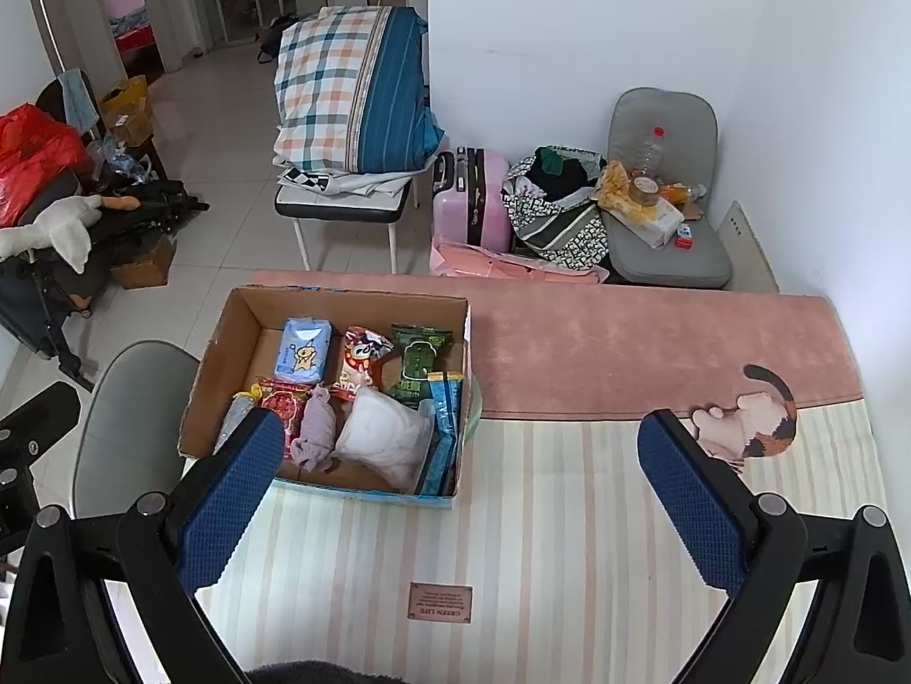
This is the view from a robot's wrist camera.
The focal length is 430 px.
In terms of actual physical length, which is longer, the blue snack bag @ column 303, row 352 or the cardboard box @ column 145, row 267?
the cardboard box

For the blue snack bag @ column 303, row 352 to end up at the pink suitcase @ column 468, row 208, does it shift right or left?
right

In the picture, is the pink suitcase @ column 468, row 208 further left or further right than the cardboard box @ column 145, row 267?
right

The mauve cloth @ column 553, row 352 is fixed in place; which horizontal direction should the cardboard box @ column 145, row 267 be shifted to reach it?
right

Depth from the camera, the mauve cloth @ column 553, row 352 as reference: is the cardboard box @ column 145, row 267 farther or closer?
farther

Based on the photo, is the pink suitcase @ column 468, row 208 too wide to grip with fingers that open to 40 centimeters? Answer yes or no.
no

